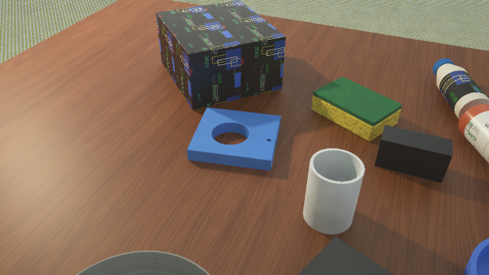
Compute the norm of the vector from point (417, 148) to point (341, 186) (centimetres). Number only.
13.7

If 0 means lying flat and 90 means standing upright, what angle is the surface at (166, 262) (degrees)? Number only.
86

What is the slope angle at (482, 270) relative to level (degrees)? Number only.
0

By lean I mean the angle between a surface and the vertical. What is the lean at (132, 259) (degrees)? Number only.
2

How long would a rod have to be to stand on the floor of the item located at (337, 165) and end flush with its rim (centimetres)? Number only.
5.8

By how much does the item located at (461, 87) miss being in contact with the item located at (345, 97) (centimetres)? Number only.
7.5

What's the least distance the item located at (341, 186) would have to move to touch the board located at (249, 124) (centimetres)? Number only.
6.1

